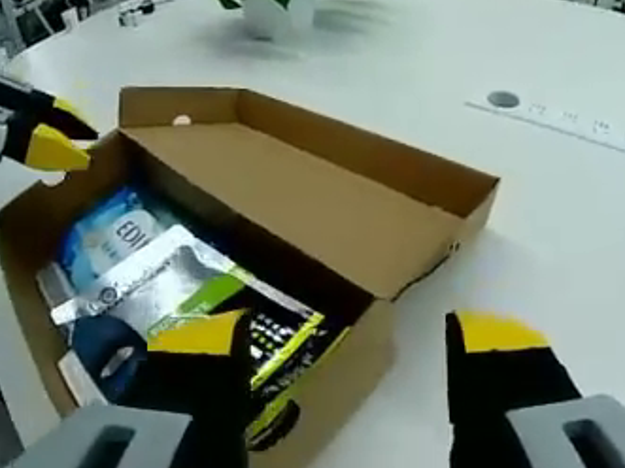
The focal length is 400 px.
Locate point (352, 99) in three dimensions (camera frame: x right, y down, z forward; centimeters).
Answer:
(4.9, -16.9, 47.7)

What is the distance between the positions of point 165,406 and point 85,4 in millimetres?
5695

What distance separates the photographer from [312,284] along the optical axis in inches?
8.38

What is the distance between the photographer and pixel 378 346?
0.656ft

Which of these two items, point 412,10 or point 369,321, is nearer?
point 369,321

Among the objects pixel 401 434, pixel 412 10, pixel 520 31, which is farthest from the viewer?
pixel 412 10

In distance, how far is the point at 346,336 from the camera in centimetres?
16.4

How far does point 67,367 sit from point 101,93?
60.8 cm

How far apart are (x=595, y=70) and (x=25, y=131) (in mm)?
676

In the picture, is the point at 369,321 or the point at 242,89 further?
the point at 242,89

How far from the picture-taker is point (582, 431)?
0.055 meters

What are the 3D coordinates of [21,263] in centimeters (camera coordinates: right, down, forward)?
(-25.6, 4.3, 28.5)

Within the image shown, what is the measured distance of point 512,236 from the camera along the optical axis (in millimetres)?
293

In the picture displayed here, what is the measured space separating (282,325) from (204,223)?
105 millimetres

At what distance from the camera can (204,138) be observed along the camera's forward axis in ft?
1.179

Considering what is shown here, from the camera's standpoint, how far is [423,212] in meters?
0.296

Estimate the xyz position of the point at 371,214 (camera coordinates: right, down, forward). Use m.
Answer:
(0.040, -0.013, 0.271)

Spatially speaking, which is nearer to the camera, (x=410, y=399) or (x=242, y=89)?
(x=410, y=399)

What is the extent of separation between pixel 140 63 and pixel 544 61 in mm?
759

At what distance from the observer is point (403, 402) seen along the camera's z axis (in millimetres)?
226

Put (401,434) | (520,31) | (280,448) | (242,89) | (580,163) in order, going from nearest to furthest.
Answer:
(280,448) → (401,434) → (580,163) → (242,89) → (520,31)

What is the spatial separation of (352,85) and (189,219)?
0.316 meters

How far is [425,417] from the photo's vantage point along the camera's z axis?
21.6 centimetres
